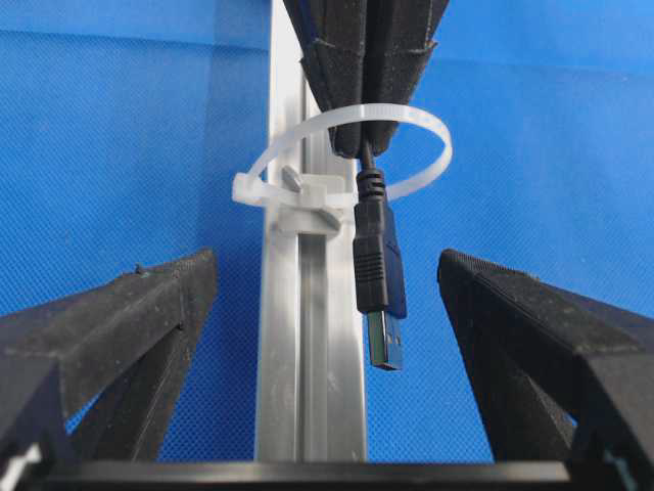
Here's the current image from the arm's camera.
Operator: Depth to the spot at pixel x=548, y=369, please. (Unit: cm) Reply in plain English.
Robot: That's 9.2 centimetres.
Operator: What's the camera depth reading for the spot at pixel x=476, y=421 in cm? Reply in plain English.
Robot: About 19.1 centimetres.
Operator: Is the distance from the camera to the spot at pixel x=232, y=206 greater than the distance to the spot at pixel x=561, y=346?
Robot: yes
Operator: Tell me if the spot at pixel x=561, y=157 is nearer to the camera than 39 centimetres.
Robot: yes
